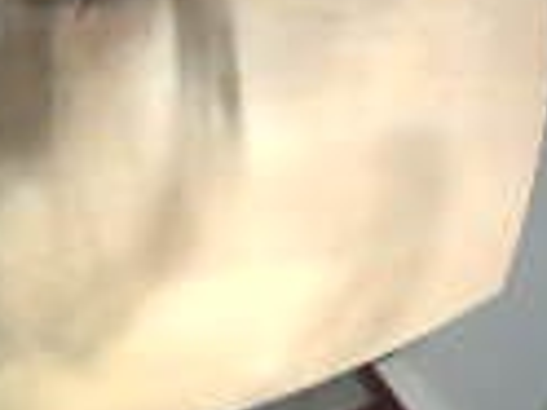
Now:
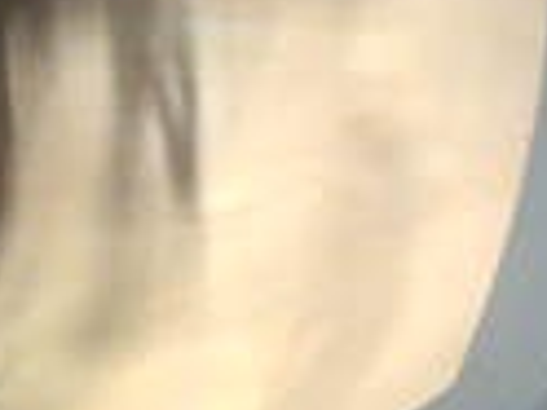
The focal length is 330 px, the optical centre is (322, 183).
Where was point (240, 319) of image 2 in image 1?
[329, 120]
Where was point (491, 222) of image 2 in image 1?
[526, 105]
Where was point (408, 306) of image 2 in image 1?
[458, 162]
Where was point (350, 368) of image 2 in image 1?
[409, 217]
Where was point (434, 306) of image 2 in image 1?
[480, 175]
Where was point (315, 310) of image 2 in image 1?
[385, 132]
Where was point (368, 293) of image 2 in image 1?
[426, 131]
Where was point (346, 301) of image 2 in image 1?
[409, 133]
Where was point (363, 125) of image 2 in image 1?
out of view
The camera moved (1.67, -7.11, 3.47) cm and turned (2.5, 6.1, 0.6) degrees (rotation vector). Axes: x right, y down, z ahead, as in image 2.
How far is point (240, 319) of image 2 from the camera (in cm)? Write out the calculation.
Same point in image 1: (329, 120)
Lens distortion: too large to triangulate
Depth by eye ≈ 11.2 cm
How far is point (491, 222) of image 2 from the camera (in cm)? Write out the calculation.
Same point in image 1: (526, 105)
Lens distortion: too large to triangulate
Depth by eye ≈ 18.8 cm
